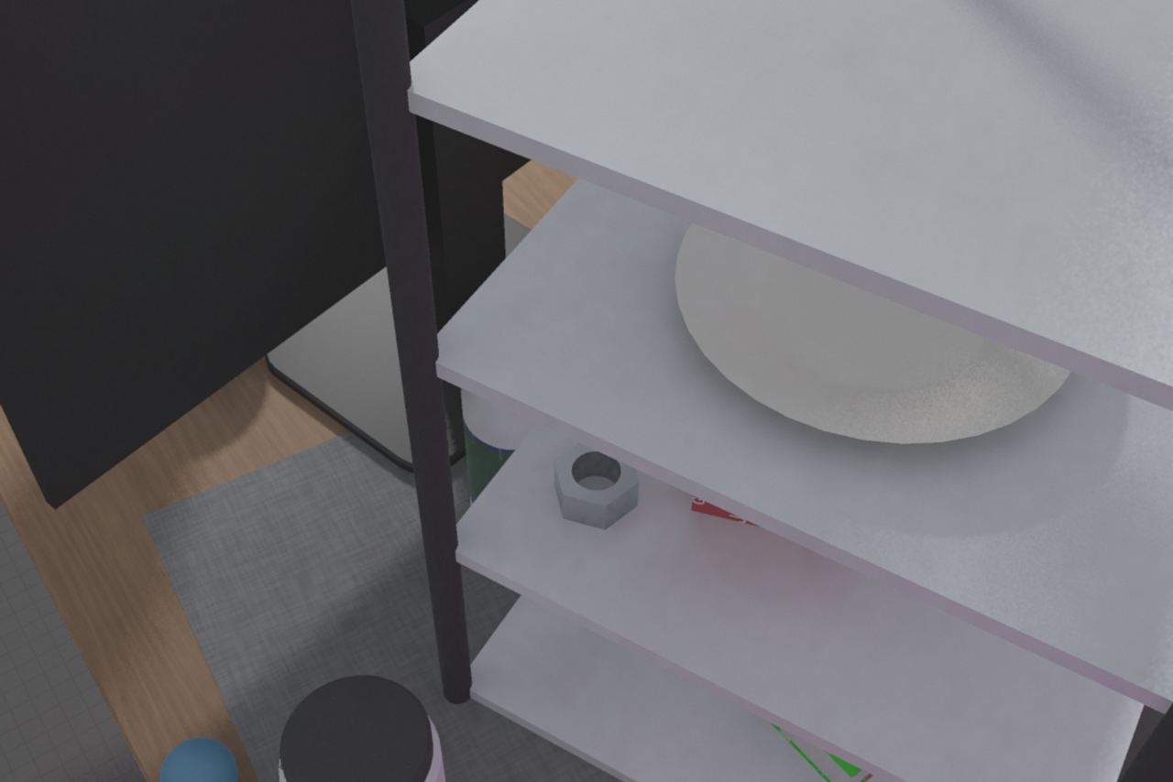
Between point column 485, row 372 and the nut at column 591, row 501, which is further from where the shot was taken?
the nut at column 591, row 501
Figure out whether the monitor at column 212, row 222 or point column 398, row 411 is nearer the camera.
the monitor at column 212, row 222
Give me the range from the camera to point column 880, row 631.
0.656 m
